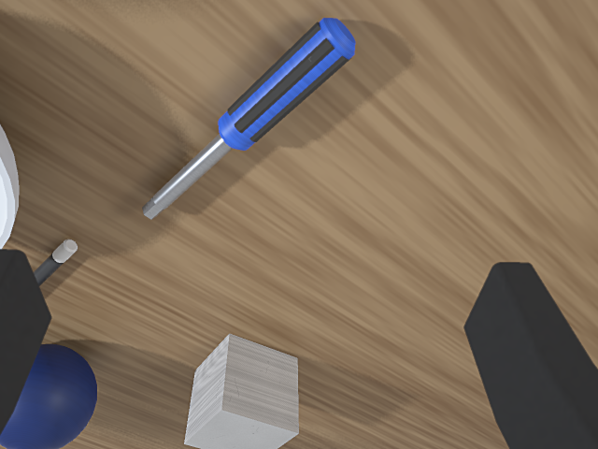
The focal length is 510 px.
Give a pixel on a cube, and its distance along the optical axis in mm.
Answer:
[244, 398], 302 mm

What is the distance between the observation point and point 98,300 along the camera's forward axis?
30.4 centimetres

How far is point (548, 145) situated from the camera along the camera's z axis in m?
0.234

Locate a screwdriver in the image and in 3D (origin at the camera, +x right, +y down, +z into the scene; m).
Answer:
(265, 103), at (-0.013, -0.047, 0.196)

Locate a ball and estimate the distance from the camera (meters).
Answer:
[52, 401], 0.290 meters

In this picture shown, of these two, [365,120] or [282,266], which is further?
[282,266]

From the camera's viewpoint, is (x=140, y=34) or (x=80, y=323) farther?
(x=80, y=323)

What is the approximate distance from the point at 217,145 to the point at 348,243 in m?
0.096

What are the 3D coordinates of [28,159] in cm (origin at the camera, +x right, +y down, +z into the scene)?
(-12.8, -3.1, 23.3)

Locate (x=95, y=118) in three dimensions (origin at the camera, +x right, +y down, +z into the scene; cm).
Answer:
(-9.0, -4.7, 22.0)

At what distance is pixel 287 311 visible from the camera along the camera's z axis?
31.3 centimetres

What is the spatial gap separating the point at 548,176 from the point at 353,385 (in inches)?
7.99

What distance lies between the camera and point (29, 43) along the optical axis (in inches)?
7.73

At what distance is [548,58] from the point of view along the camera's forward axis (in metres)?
0.207

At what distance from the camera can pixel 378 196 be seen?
25.3cm

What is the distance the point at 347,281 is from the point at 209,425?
0.119m

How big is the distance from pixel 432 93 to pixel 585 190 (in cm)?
9.8

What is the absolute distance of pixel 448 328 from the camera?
1.070ft

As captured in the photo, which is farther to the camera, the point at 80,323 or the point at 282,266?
the point at 80,323

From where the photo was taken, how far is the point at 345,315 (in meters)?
0.316
